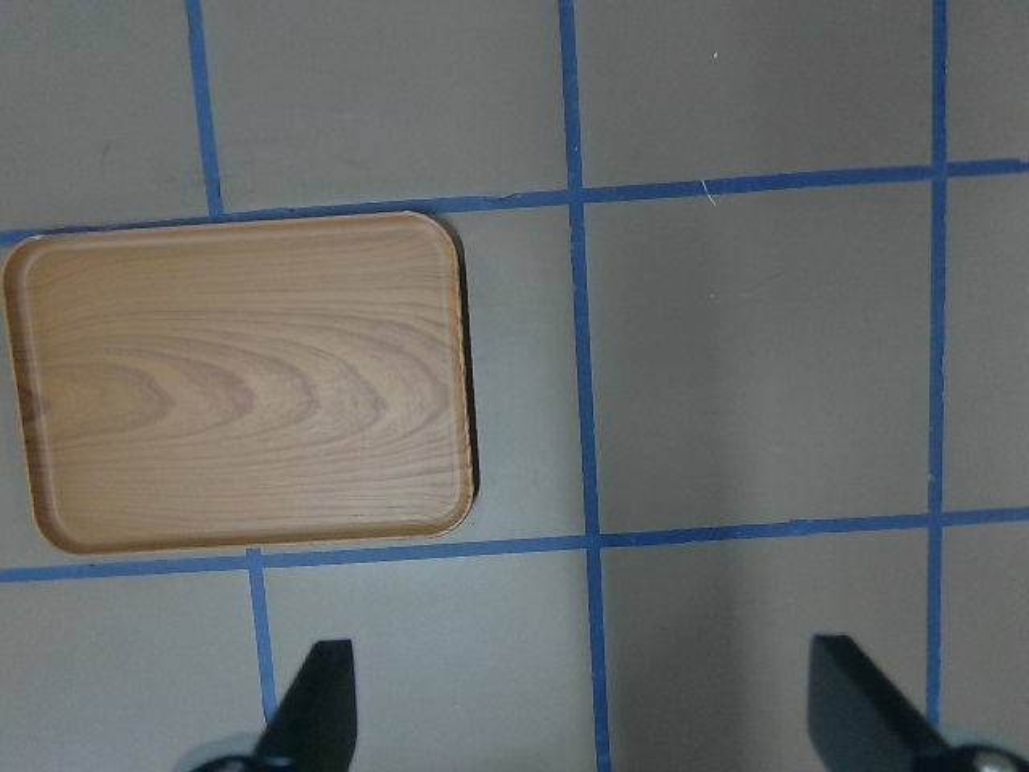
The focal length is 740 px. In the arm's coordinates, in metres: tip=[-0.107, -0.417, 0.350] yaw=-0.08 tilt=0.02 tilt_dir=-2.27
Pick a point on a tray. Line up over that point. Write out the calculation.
Tray: pixel (248, 381)
Going straight down, the gripper lands at: (543, 407)
Error right in the image ≈ -0.203 m
Error up in the image ≈ 0.021 m
Image right, in the arm's axes = (cos(yaw), sin(yaw)) = (cos(-0.08), sin(-0.08)) = (0.997, -0.080)
Image up, in the arm's axes = (-sin(yaw), cos(yaw)) = (0.080, 0.997)
Move = error right × image right + error up × image up = -0.203 × (0.997, -0.080) + 0.021 × (0.080, 0.997) = (-0.201, 0.037) m
Target = tip + move = (-0.107, -0.417) + (-0.201, 0.037) = (-0.308, -0.380) m
Distance to move = √((-0.201)² + 0.037²) = 0.204 m
Lined up already (within 0.02 m)? 0.204 ≥ 0.02, so no
